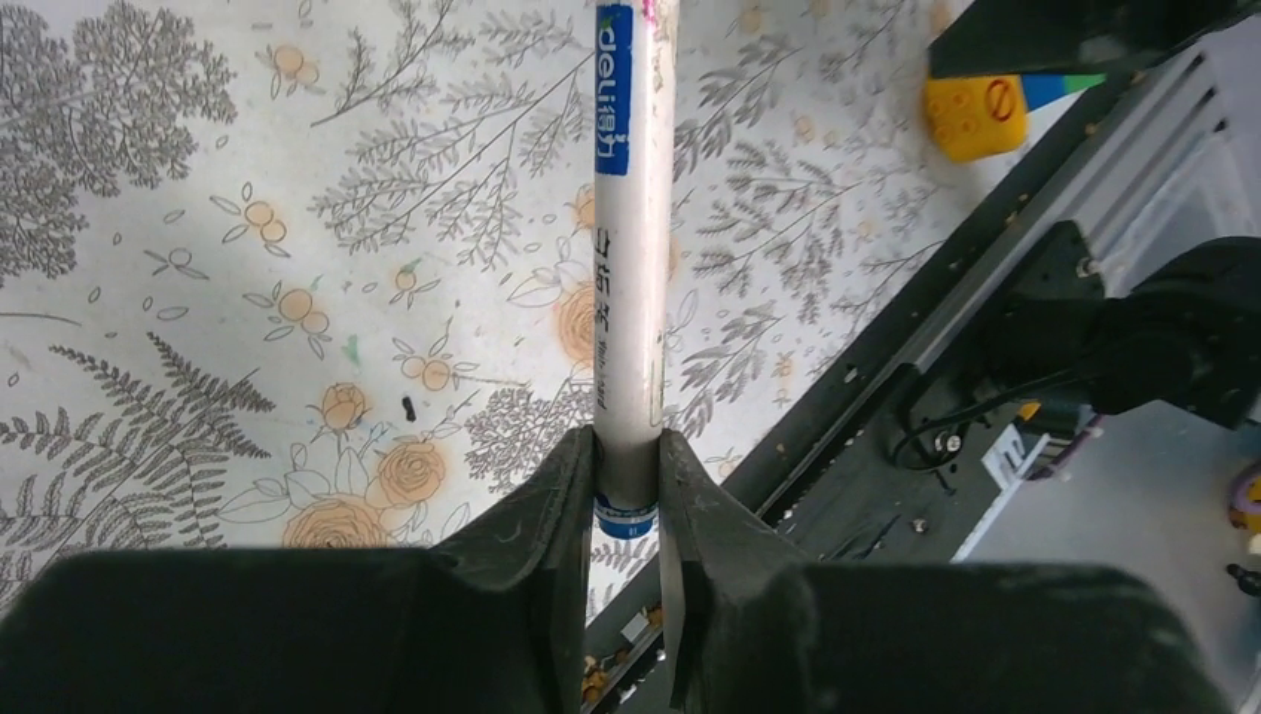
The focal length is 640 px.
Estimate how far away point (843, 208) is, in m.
0.362
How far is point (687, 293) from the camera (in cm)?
32.4
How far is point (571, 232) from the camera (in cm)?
29.7
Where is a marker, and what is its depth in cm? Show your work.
Location: (632, 189)
Edge pixels: (594, 268), (667, 270)
Size in the image = sqrt((667 - 594)^2 + (270 - 268)^2) = 73 px
True size ≈ 1.4 cm
Distance from the camera = focal length * true size / size in the image = 640 * 1.4 / 73 = 12.3 cm
